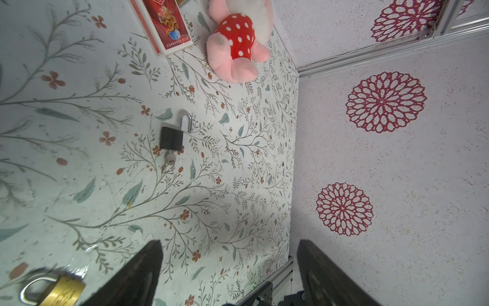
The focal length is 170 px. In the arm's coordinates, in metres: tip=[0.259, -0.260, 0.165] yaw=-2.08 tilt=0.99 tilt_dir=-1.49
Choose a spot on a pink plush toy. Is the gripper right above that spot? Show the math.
Pink plush toy: pixel (243, 18)
Where the gripper would land: (114, 202)
Error right in the picture ≈ 0.167 m
Error up in the picture ≈ 0.265 m
Picture right, in the arm's axes = (cos(yaw), sin(yaw)) = (cos(-2.08), sin(-2.08)) = (-0.487, -0.873)
Picture up, in the arm's axes = (-sin(yaw), cos(yaw)) = (0.873, -0.487)
Move = error right × picture right + error up × picture up = 0.167 × (-0.487, -0.873) + 0.265 × (0.873, -0.487) = (0.150, -0.275) m
Target = tip + move = (0.259, -0.260) + (0.150, -0.275) = (0.409, -0.535) m
Distance to move = √(0.150² + (-0.275)²) = 0.313 m
Lined up (within 0.02 m)? 0.313 ≥ 0.02, so no
